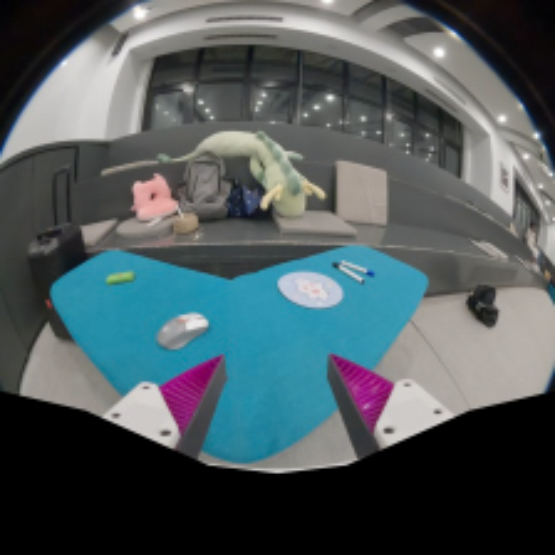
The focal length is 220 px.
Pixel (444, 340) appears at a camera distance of 101.7 centimeters.
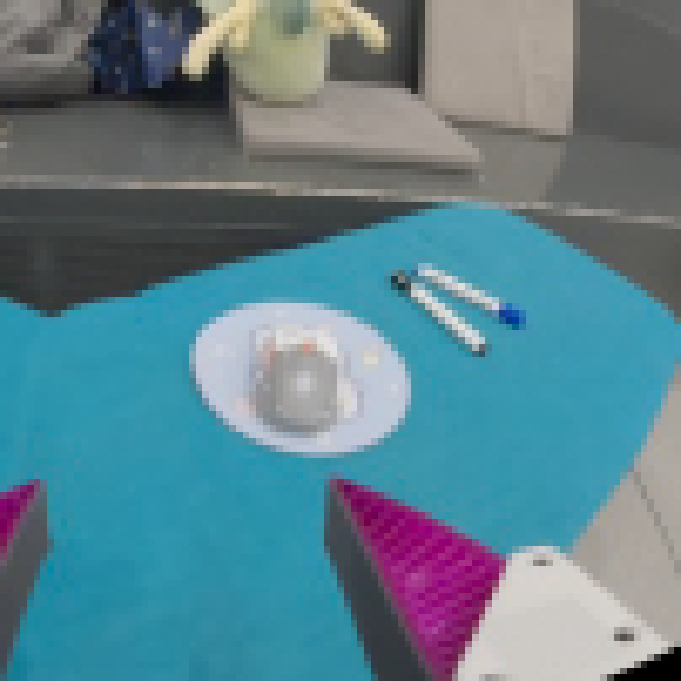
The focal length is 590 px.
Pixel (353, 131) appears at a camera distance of 103.8 centimeters.
